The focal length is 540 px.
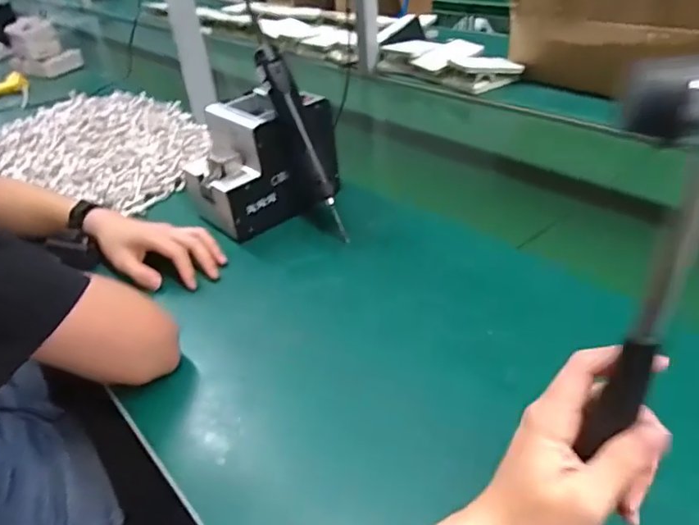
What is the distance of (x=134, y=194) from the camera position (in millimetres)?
858

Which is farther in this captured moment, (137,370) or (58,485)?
(58,485)

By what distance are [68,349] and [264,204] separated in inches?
13.32

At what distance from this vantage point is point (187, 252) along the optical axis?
0.662 meters

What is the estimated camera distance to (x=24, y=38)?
163.2 cm

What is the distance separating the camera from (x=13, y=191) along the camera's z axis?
820 millimetres

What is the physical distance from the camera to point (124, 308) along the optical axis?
0.498m

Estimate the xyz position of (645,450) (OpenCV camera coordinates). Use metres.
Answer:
(0.150, 0.096, 0.281)

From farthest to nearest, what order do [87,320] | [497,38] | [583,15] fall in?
[497,38]
[583,15]
[87,320]

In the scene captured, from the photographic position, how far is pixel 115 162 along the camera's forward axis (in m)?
0.957

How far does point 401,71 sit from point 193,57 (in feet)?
1.537

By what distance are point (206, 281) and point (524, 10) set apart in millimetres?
863

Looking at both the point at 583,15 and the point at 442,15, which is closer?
the point at 583,15

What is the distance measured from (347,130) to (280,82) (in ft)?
2.484

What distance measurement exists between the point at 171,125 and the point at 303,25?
2.682ft

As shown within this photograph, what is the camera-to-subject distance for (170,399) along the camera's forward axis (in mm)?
551

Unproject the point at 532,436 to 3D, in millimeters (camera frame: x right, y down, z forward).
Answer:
(100, 95, 301)

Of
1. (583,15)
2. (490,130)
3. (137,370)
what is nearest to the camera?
(137,370)

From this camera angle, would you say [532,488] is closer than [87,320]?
Yes

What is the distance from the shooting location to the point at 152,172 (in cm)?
90.6

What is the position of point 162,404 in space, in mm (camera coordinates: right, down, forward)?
(-189, 143, 547)

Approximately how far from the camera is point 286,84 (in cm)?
67.3

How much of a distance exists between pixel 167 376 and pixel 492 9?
1.515m
